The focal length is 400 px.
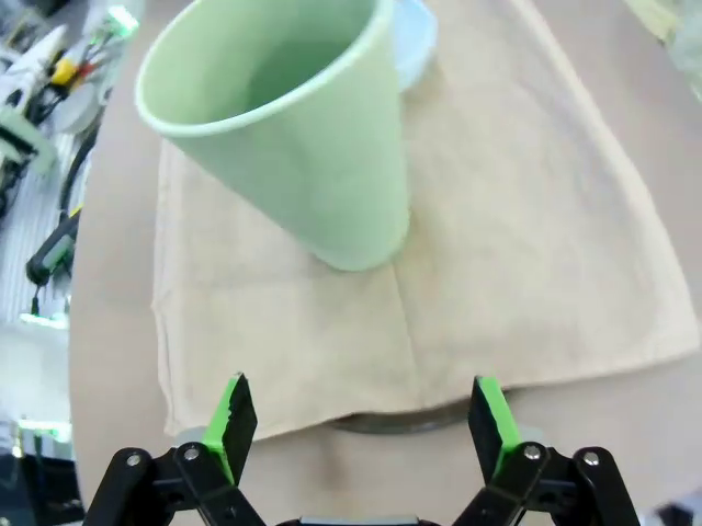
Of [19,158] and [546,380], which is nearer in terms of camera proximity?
[546,380]

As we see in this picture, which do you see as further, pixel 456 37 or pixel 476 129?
pixel 456 37

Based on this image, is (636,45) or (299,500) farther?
(636,45)

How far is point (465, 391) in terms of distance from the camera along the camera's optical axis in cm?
19.9

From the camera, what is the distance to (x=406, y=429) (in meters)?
0.18

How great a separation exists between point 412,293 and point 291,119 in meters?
0.15

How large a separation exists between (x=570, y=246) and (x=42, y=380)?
55.0 cm

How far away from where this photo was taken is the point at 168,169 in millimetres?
315

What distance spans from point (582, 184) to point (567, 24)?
0.574ft

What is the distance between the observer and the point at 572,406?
0.630ft

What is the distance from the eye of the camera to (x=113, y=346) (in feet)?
0.91

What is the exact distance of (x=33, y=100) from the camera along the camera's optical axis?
24.87 inches

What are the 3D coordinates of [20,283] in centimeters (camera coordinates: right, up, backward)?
(-62.1, -2.2, -54.9)

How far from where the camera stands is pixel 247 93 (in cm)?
15.8

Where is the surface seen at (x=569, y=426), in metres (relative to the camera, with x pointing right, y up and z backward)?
(0.120, -0.087, -0.189)

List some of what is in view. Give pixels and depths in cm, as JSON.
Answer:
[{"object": "tumbler", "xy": [295, 132], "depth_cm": 10.1}]

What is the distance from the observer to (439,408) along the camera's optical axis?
18.2 centimetres

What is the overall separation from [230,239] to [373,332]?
0.404 feet
